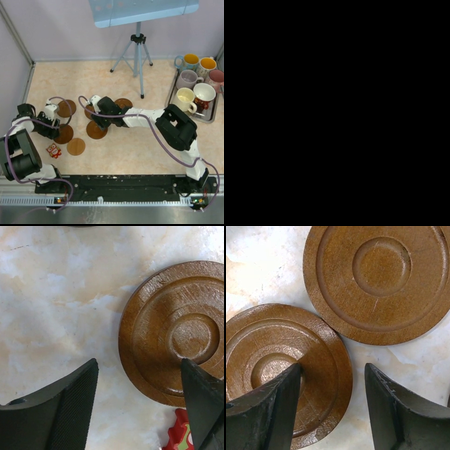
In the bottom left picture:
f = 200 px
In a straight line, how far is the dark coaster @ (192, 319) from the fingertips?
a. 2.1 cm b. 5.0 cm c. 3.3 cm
b. 5.0 cm

